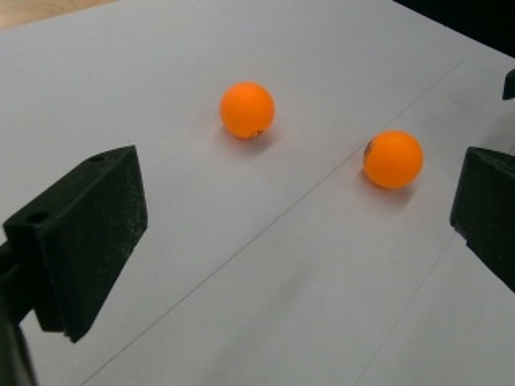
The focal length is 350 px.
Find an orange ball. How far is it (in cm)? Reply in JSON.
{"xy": [393, 156], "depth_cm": 22.9}
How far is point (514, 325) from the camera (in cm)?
20.4
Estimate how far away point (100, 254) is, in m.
0.07
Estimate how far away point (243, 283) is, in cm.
19.4
